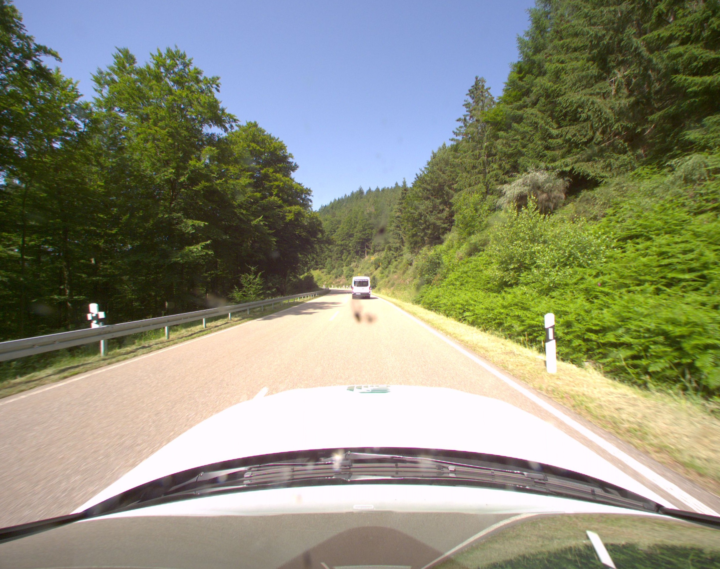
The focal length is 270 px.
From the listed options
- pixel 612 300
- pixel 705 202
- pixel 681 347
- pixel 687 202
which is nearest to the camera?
pixel 681 347

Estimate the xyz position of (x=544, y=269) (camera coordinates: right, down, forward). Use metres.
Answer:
(5.69, -0.42, 8.52)

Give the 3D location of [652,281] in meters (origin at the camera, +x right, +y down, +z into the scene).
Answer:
(7.07, -0.03, 6.64)

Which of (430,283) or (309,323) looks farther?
(430,283)

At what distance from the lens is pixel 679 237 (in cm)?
657

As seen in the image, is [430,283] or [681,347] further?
[430,283]

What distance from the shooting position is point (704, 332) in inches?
163

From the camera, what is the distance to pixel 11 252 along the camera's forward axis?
22834 mm

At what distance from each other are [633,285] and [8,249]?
123ft

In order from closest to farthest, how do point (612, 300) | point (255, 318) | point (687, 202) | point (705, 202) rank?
point (612, 300), point (705, 202), point (687, 202), point (255, 318)

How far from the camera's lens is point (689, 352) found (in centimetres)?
387

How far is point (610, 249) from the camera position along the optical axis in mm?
8223

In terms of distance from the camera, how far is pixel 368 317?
41.4ft

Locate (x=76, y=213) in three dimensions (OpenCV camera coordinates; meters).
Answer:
(-23.61, -5.61, 22.03)

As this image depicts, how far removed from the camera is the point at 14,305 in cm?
2008

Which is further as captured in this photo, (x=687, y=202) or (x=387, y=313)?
(x=387, y=313)

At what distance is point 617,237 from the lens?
30.0 feet

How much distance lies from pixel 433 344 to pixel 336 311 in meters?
9.73

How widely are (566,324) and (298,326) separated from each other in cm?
829

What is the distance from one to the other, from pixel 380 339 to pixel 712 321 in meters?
6.17

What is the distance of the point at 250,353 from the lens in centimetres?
618

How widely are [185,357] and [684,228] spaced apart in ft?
42.3

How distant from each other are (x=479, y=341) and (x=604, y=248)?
7.23 meters
